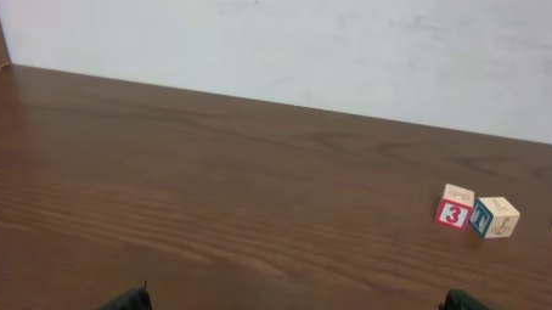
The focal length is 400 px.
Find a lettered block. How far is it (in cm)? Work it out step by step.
Pixel: (455, 209)
Opposite edges: (449, 225), (461, 189)
Size in pixels = sqrt((461 - 449)^2 + (225 - 189)^2) = 38 px
Physical size: about 3.9 cm
Depth = focal length * physical size / size in pixels = 400 * 3.9 / 38 = 41.1 cm
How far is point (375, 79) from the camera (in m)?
0.58
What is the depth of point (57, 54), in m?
0.62
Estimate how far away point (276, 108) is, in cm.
59.9
